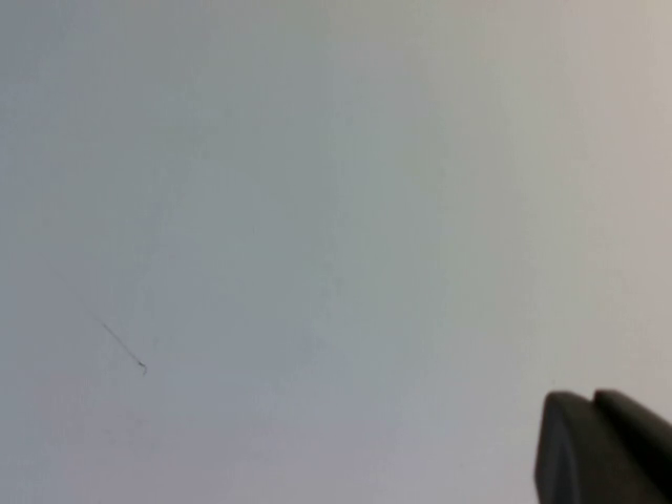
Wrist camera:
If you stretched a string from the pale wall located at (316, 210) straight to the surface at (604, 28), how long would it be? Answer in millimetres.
About 185 mm, straight-line.
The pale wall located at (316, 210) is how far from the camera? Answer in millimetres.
320 mm, roughly.
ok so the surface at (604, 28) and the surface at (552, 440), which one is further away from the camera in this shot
The surface at (604, 28) is more distant.
